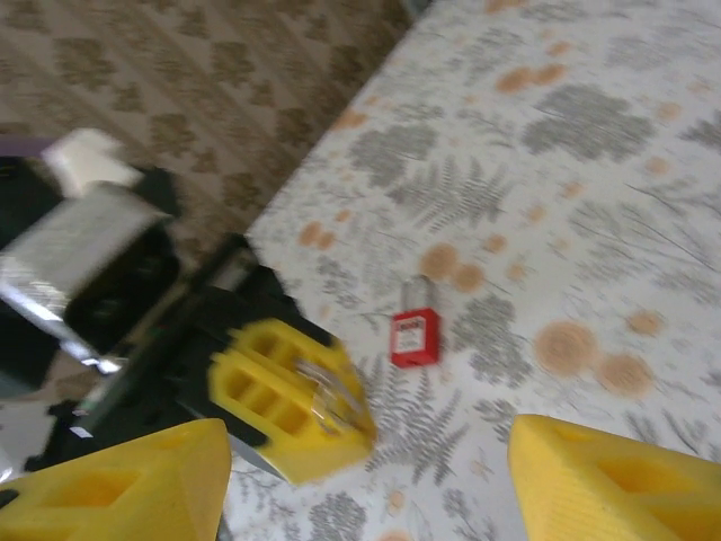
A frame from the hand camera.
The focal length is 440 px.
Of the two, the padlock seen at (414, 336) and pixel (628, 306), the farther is the padlock seen at (414, 336).
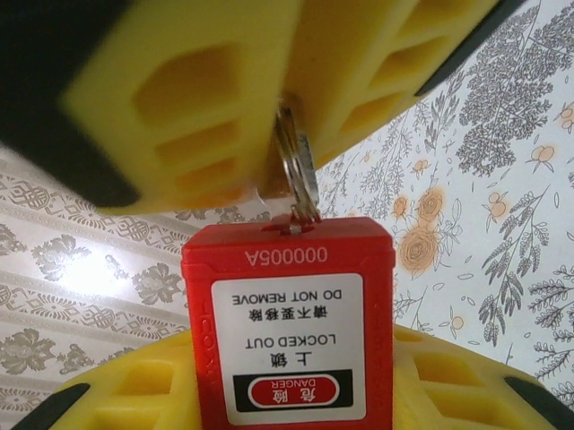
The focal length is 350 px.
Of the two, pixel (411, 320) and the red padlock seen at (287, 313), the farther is pixel (411, 320).
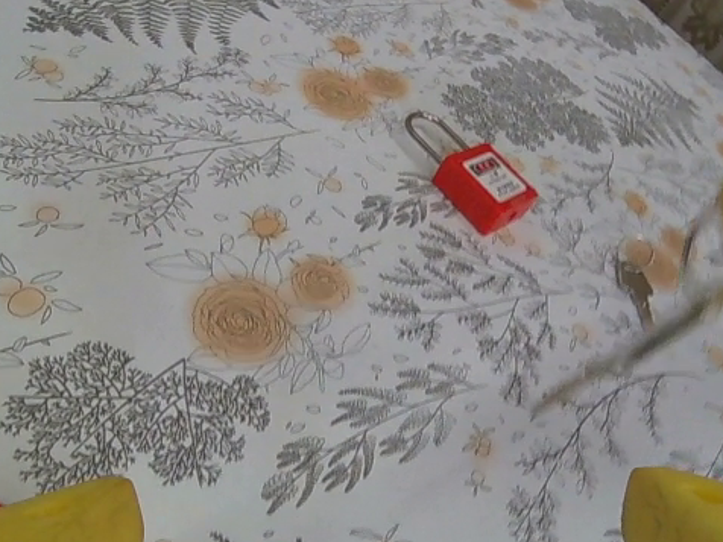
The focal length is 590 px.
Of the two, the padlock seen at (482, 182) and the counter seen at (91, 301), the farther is the padlock.
